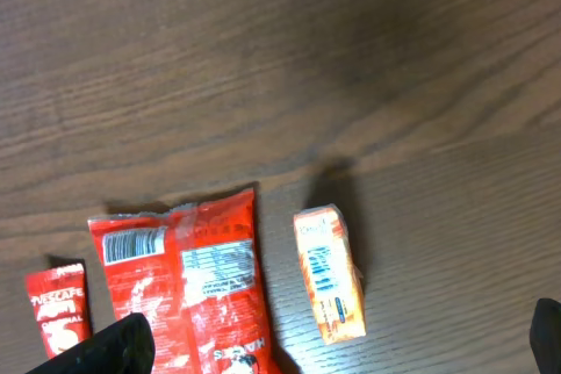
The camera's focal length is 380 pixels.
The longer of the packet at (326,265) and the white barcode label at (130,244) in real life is the packet.
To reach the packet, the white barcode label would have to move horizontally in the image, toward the right.
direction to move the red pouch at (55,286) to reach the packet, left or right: right
